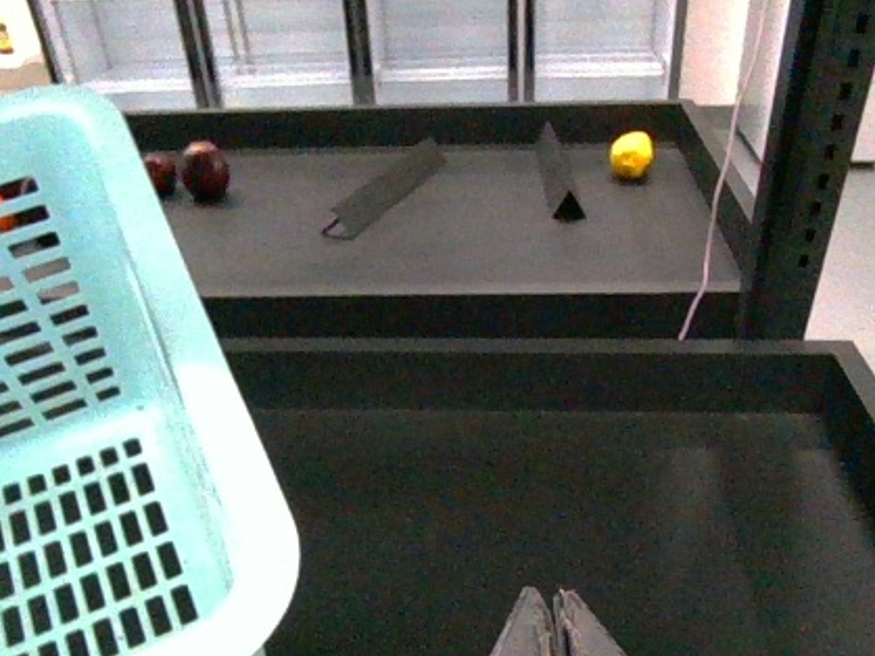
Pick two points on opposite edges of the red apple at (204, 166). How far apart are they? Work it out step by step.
Physical size ~ 8.7 cm
Endpoints: (204, 143), (204, 201)
Apparent size = 201 - 143 = 58 px
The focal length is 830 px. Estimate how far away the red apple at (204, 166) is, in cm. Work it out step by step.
Depth = focal length * physical size / apparent size = 830 * 8.7 / 58 = 124.5 cm
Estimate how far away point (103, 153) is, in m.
0.344
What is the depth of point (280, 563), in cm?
22.8
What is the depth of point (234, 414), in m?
0.259
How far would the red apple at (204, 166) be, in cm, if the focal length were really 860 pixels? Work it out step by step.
Depth = focal length * physical size / apparent size = 860 * 8.7 / 58 = 129.0 cm
